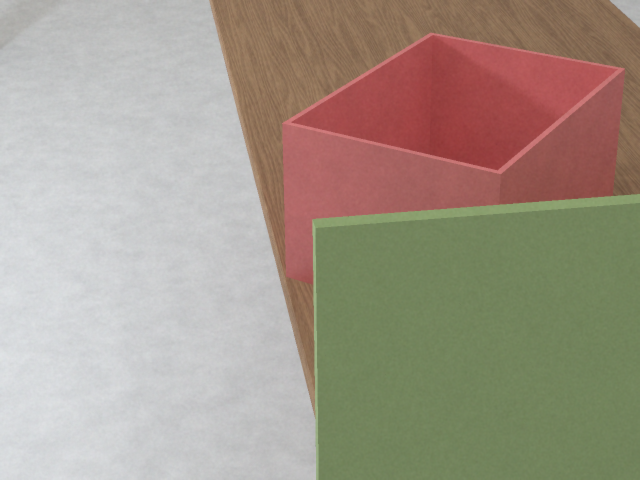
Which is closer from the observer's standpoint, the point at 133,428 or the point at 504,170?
the point at 504,170

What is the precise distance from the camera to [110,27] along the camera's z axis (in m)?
4.91

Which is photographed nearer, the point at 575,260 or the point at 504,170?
the point at 575,260

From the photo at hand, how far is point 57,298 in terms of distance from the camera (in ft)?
10.43

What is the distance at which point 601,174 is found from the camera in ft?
6.20

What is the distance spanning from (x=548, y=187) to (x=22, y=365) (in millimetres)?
1558

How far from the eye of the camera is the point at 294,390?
9.284ft

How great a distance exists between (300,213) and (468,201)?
0.813 ft

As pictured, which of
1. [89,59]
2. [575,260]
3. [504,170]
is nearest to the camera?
[575,260]

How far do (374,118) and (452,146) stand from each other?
20.2cm

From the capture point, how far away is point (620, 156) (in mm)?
2145

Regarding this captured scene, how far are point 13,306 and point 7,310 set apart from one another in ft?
0.07

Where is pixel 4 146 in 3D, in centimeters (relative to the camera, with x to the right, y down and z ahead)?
(-91.8, -27.2, 396.9)

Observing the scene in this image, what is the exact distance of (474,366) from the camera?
57.30 inches

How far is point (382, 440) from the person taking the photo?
58.35 inches

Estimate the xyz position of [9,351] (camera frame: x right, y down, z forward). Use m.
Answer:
(-0.677, 0.243, 2.976)

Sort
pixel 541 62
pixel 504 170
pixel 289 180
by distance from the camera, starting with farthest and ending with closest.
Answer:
pixel 541 62, pixel 289 180, pixel 504 170

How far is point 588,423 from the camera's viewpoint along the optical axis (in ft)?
4.96

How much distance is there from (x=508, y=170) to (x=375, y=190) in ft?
0.58

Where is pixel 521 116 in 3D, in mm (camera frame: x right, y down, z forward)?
(292, -179, 1977)

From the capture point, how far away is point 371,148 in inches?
65.02

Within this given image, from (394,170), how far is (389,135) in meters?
0.32

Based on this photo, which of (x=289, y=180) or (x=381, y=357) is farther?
(x=289, y=180)
